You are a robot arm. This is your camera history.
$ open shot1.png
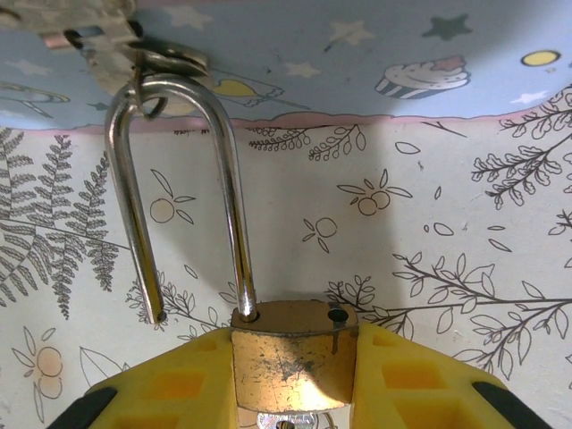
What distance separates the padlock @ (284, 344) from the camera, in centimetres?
8.0

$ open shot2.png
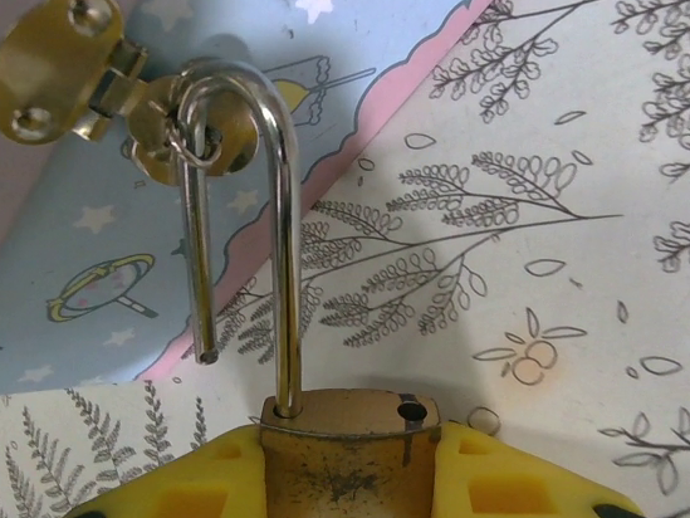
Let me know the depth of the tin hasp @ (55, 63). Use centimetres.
6.2

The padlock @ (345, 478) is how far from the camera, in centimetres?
8.0

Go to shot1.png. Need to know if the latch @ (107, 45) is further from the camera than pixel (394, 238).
Nope

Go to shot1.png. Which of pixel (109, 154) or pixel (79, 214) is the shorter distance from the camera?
pixel (109, 154)

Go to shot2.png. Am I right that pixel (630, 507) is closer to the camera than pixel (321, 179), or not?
Yep

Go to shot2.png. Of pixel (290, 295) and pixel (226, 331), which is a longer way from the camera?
pixel (226, 331)

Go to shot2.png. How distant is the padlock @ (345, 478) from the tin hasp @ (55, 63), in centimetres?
7.3

